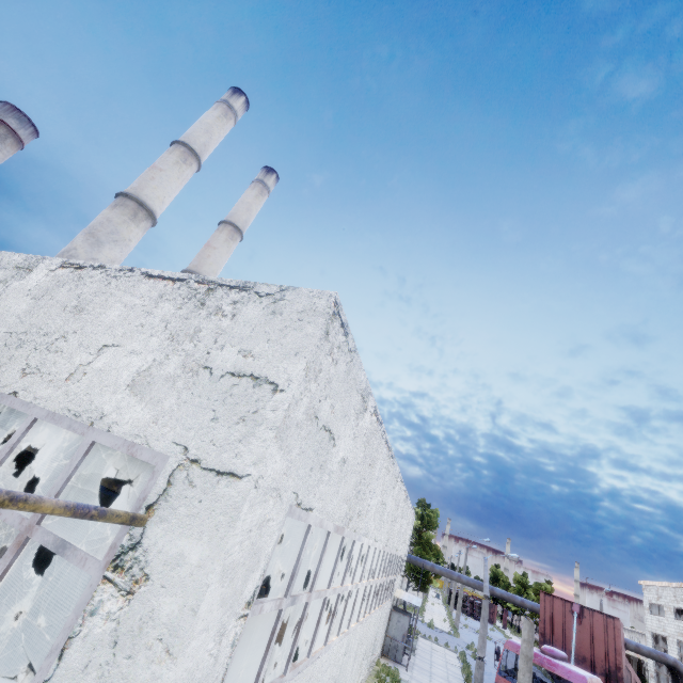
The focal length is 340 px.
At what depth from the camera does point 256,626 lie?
634 inches

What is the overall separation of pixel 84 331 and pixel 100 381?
4.28 ft

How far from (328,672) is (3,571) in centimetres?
792

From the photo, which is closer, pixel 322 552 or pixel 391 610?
pixel 322 552

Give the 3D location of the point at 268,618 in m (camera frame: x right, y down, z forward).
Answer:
(-3.84, 14.55, 17.94)

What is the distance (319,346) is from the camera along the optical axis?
474 centimetres

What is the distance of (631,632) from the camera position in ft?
249

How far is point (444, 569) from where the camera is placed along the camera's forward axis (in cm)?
2484

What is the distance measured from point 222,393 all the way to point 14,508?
85.7 inches

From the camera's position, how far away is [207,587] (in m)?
3.29

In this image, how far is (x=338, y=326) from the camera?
17.3 feet

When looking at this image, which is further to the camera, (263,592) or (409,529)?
(409,529)

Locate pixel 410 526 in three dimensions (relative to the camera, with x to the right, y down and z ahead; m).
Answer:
(4.76, 12.80, 23.61)

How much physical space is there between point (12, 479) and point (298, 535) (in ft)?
144

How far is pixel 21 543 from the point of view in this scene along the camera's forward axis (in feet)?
13.1

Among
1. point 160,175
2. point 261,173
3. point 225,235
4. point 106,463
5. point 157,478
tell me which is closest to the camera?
point 157,478

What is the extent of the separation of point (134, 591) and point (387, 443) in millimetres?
8117

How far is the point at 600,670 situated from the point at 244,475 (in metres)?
19.3

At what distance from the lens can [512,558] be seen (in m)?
26.5

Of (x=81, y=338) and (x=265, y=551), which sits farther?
(x=81, y=338)

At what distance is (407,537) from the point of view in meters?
22.6

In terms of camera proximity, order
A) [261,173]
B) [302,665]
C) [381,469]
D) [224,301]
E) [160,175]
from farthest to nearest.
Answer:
1. [261,173]
2. [160,175]
3. [381,469]
4. [302,665]
5. [224,301]

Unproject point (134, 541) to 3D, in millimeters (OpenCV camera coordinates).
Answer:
(-2226, 2157, 3682)
